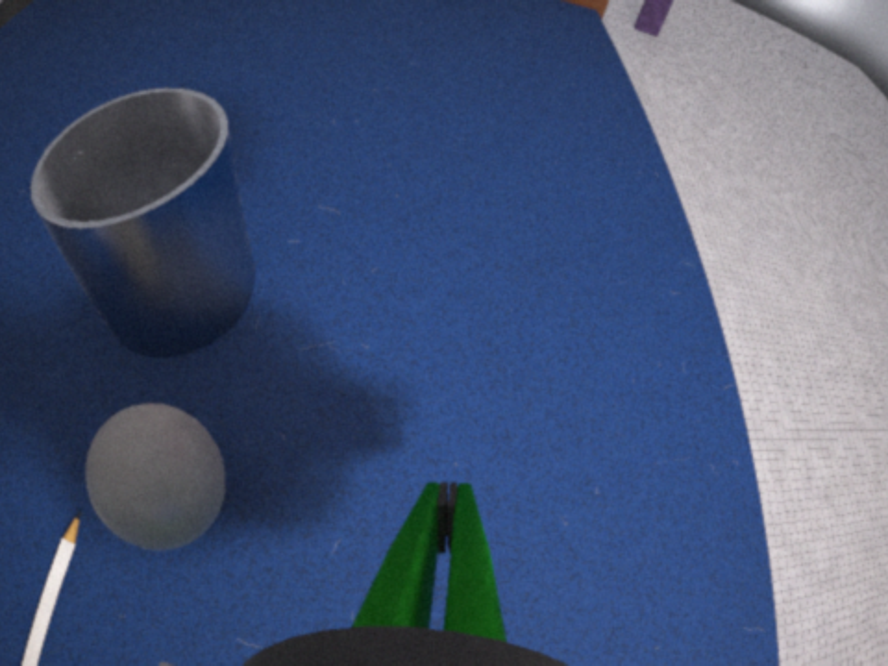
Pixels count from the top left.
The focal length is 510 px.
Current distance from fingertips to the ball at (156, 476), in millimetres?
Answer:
99
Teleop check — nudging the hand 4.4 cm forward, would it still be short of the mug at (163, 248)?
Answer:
No.
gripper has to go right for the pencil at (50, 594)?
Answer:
No.
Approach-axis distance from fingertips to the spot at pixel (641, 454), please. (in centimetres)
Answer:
8.2
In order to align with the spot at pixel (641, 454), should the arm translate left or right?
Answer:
right
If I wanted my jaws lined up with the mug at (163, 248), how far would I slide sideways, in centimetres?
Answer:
10.9 left
